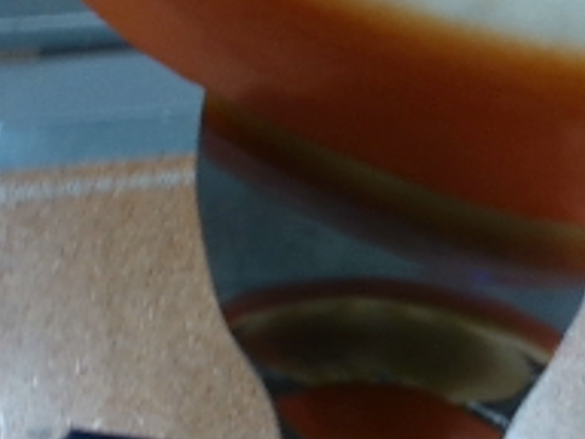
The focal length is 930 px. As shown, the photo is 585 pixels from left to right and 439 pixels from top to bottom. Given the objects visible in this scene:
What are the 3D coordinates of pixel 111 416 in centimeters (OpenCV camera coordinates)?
(-5.2, 5.7, 26.7)

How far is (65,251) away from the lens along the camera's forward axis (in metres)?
0.273

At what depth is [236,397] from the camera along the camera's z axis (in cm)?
27.0

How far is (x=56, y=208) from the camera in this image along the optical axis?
0.275m

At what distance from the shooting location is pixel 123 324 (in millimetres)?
271

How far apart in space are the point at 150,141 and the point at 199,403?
9.2 centimetres

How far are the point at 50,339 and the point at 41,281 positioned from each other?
1.7 centimetres

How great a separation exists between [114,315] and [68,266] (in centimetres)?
2.0

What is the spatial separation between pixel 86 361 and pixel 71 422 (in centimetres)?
1.8

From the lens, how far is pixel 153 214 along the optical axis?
0.276 m

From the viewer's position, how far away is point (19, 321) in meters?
0.270

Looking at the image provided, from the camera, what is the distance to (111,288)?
27.2 cm

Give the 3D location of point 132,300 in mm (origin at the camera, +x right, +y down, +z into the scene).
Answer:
(-47, 24, 272)

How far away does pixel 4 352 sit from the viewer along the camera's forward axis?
0.268m

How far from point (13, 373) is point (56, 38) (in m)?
0.111

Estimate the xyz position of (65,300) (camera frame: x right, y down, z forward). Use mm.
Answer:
(-66, 24, 271)

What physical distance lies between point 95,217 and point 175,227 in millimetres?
23

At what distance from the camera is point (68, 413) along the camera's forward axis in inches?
10.50
